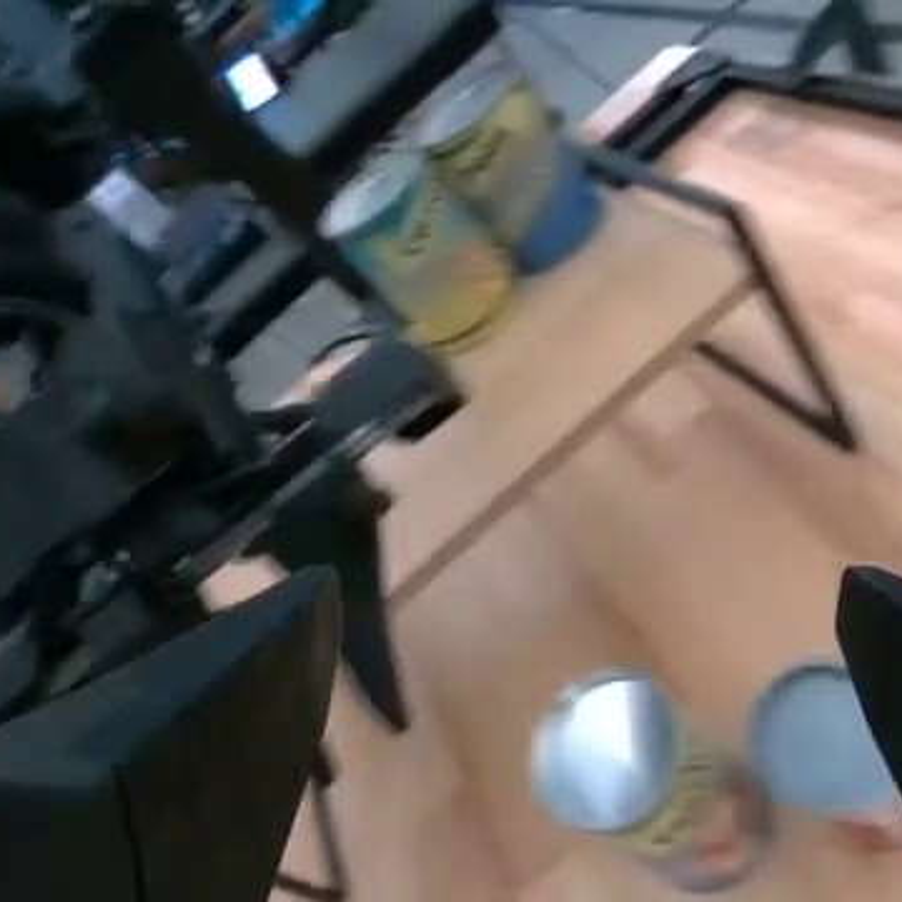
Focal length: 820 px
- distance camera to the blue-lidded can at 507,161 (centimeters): 43.1
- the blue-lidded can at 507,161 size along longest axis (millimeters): 107
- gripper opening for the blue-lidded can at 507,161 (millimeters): 60
